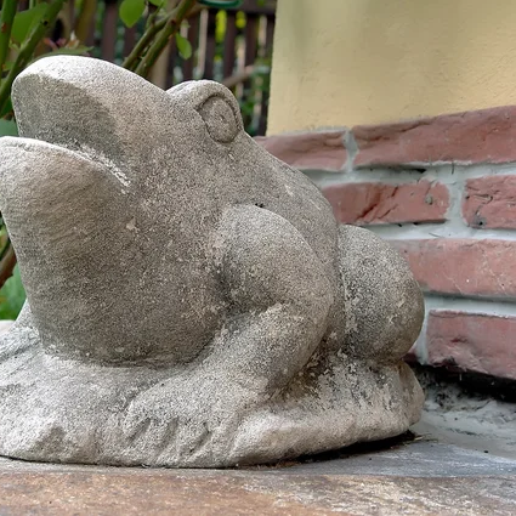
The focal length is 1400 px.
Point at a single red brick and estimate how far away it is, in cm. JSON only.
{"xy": [389, 202], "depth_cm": 123.4}
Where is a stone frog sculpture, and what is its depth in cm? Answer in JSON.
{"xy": [171, 293], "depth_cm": 93.6}
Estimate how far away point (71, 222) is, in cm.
90.8
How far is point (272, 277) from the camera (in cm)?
93.6
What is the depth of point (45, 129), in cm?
95.5
